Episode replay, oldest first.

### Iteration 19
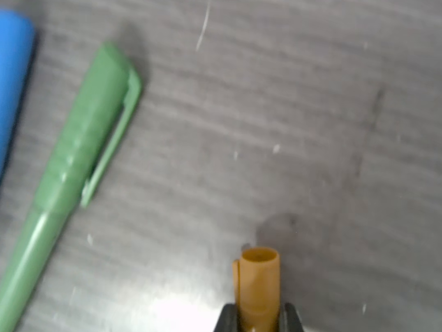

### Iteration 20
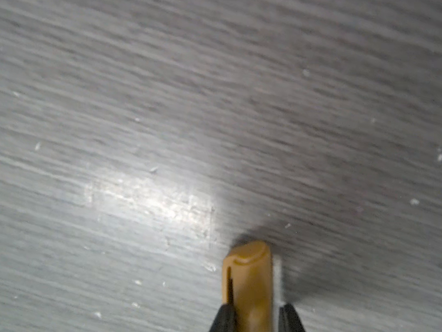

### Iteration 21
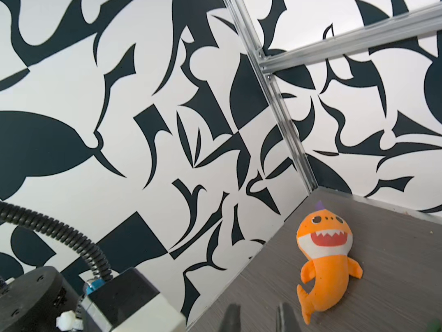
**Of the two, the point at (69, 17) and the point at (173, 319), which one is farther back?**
the point at (69, 17)

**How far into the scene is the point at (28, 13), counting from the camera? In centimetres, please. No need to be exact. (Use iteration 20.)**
approx. 8 cm

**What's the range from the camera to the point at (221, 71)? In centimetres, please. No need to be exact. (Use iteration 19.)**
approx. 9 cm

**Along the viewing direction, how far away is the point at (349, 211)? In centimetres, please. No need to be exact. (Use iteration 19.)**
approx. 9 cm

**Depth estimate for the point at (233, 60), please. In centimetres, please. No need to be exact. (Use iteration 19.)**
approx. 9 cm

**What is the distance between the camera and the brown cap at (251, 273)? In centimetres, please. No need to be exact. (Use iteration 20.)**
approx. 9 cm

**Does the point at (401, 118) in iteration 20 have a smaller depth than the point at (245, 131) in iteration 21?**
yes

